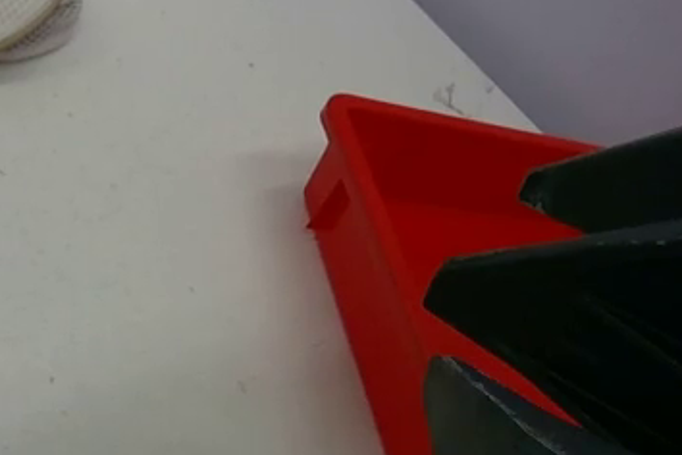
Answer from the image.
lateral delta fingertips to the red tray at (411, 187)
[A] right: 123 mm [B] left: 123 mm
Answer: A
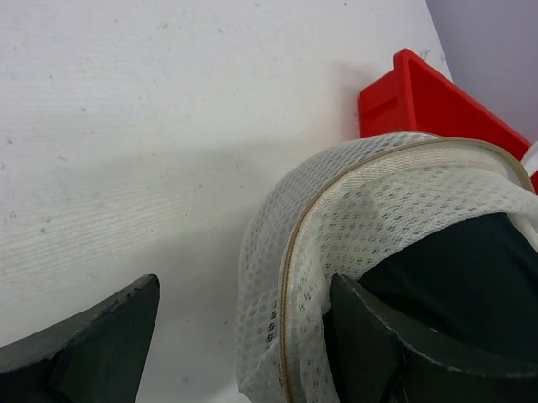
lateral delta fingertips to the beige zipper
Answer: right: 14 mm
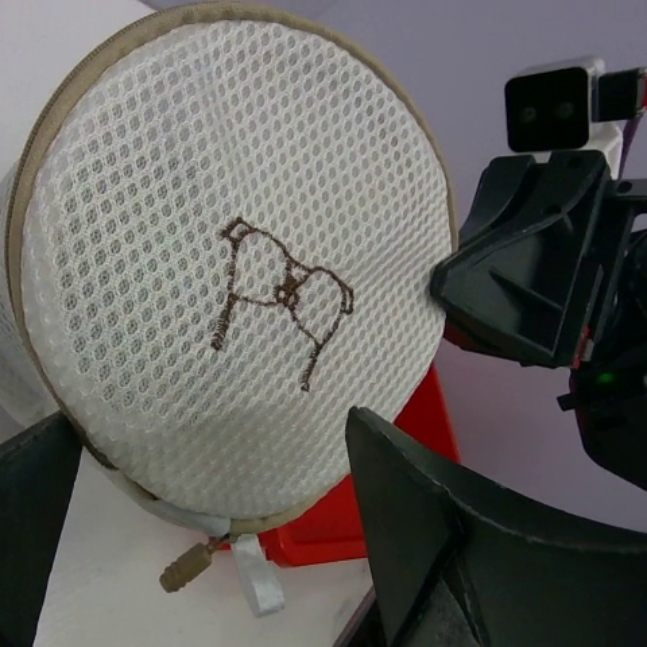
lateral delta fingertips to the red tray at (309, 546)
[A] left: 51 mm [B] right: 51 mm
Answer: B
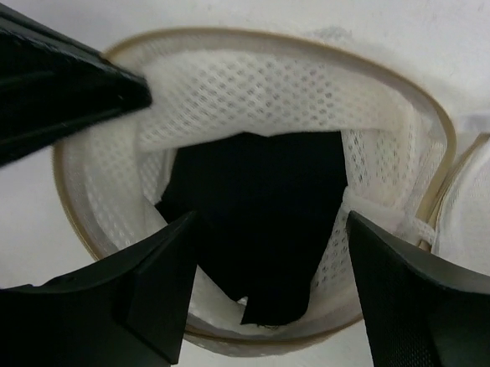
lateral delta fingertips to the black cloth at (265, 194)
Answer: left: 3 mm
